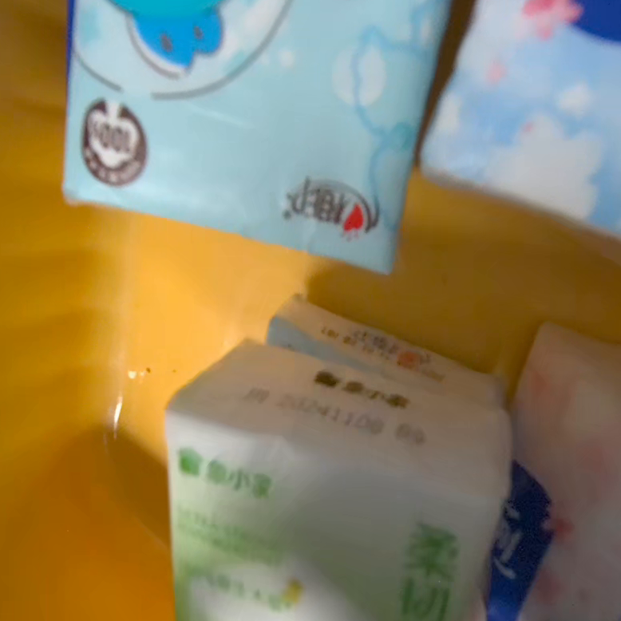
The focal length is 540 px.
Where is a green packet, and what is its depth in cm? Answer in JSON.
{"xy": [310, 550], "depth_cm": 8.7}
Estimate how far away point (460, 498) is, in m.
0.079
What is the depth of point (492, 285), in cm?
12.6
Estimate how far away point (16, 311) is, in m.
0.121
